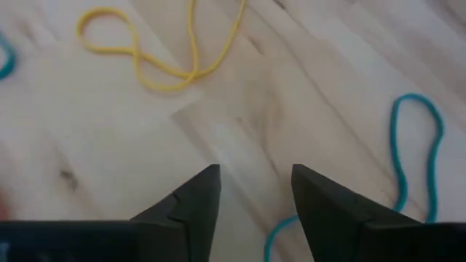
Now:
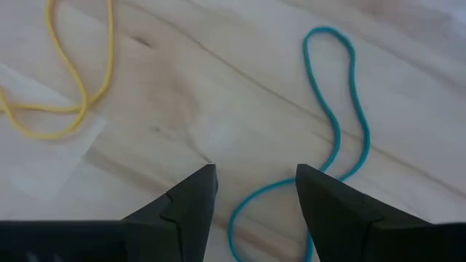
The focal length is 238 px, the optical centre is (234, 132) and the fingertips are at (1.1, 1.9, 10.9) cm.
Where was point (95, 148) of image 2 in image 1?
[184, 112]
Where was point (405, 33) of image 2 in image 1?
out of view
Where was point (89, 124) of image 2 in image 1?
[187, 92]
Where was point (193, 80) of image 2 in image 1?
[284, 93]
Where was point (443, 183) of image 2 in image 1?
out of view
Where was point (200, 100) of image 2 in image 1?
[285, 111]
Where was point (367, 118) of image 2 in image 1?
[438, 193]
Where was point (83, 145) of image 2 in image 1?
[175, 105]
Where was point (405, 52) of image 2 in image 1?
out of view
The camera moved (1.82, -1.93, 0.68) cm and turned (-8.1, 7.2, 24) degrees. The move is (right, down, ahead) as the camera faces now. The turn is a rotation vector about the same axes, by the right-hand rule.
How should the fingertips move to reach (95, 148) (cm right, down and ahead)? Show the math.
Match in image 1: (184, 112)
Lens distortion: small
Without the rotation = (184, 112) rotated by (8.1, -7.2, -24) degrees = (140, 107)
Shift in x = 140 - 95 = 45 px
Pixels from centre = 140 - 234 = -94 px
Depth = (focal length * move right - pixels from centre * move ahead) / shift = (238 * 1.82 - (-94) * 0.68) / 45 = (433.16 - (-63.92)) / 45 = 497.08 / 45 = 11.0 cm
Right of the camera = (x - centre x) * depth / focal length = (95 - 234) * 11.0 / 238 = -6.4 cm
Down from the camera = (y - centre y) * depth / focal length = (148 - 132) * 11.0 / 238 = 0.7 cm
From the fingertips = (right, down, depth) - fingertips = (-6.4, 0.7, 11.0) - (1.1, 1.9, 10.9) = (-7.5, -1.2, 0.1) cm
Between the fingers? no
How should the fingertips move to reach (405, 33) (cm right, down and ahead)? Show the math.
Match in image 1: out of view, so can't triangulate
Depth by eye: about 14.5 cm
Right of the camera: about 10.6 cm
Down from the camera: about -6.1 cm
From the fingertips = (right, down, depth) - fingertips = (10.6, -6.1, 14.5) - (1.1, 1.9, 10.9) = (9.5, -8.0, 3.6) cm
Between the fingers? no
